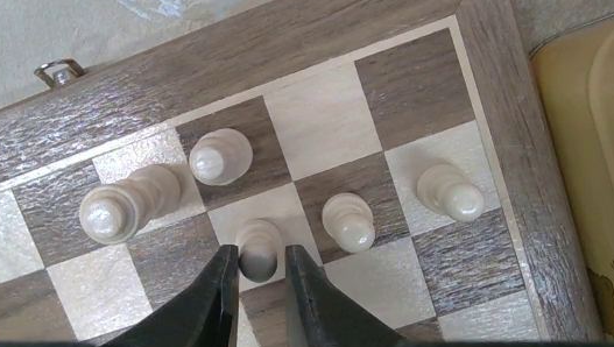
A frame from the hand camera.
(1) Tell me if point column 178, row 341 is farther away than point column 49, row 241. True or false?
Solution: false
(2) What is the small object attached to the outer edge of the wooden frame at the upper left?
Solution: It is a small metal clasp.
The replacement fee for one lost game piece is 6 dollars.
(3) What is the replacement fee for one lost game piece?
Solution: 6 dollars
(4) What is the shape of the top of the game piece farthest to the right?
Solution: The top of that piece is rounded, like a ball.
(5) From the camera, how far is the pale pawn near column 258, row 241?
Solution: Depth: 15.2cm.
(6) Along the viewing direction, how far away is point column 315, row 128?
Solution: About 16.5cm from the camera.
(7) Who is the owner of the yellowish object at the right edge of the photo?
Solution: The photo does not show who owns the yellowish object.
